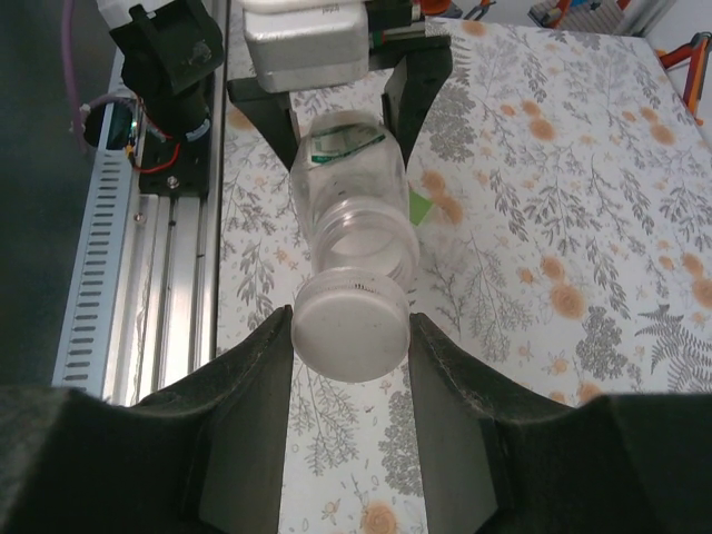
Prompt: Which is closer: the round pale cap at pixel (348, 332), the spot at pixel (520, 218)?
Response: The round pale cap at pixel (348, 332)

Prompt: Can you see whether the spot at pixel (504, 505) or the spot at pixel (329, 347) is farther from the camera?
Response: The spot at pixel (329, 347)

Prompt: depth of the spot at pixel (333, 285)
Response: 137 millimetres

